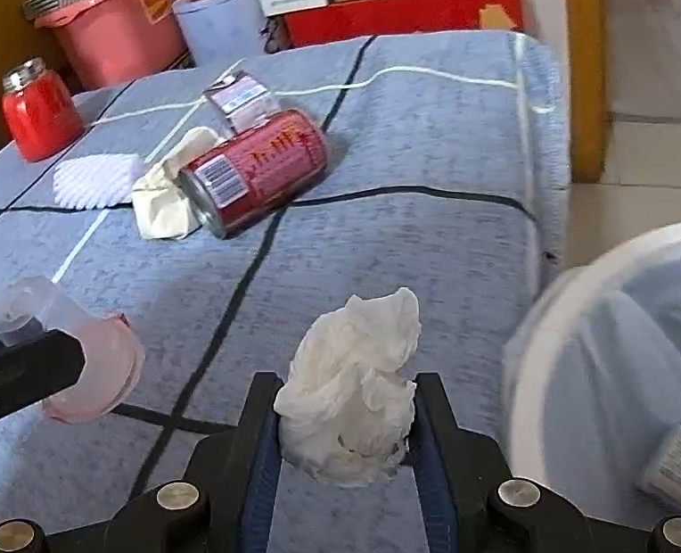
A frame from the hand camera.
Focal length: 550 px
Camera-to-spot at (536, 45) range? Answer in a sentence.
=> Relative to the camera, the spot at (536, 45) sits at a depth of 46 centimeters.
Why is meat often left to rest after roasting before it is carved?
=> Resting lets the juices settle back into the meat so that it stays moist when cut.
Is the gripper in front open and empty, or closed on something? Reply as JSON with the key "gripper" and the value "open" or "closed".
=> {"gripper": "closed"}
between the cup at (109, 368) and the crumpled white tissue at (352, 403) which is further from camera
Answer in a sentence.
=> For the cup at (109, 368) versus the crumpled white tissue at (352, 403), the deeper object is the cup.
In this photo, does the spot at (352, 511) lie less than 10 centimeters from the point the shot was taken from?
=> no
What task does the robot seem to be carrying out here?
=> clearing rubbish off the table
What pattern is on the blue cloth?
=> crossing black and white lines
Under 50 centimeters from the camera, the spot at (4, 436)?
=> yes
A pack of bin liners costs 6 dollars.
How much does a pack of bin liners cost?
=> 6 dollars
